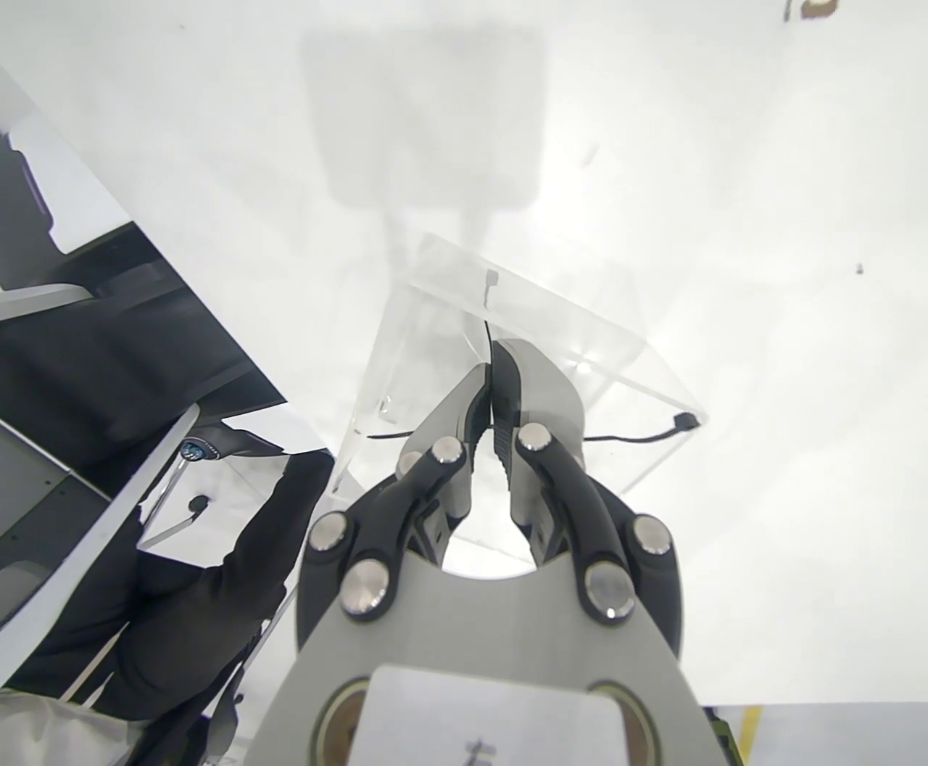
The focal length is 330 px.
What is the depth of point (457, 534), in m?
0.20
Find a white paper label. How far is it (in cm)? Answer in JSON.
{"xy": [417, 717], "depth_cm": 4.4}
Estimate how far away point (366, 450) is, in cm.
16.8
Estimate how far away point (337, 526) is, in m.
0.07
